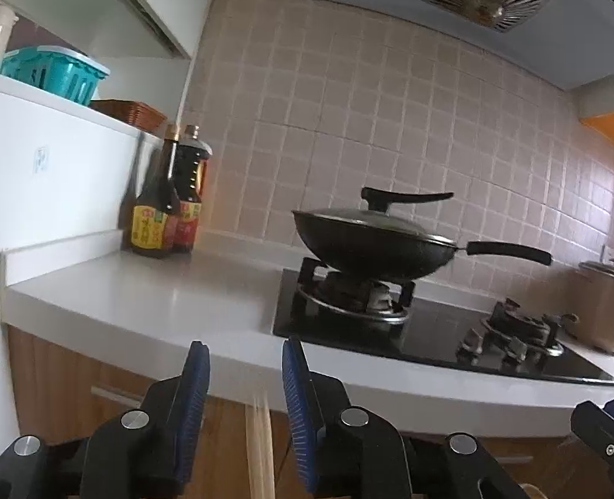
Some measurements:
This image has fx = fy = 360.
> Range to point (273, 227)?
36.5 inches
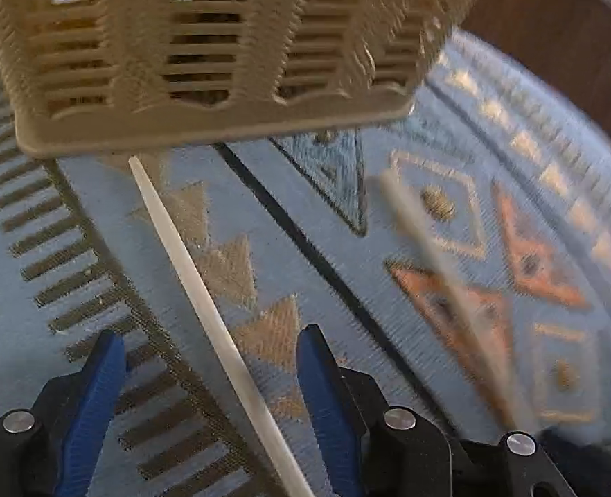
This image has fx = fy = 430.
> Range to point (71, 260)?
5.0 inches
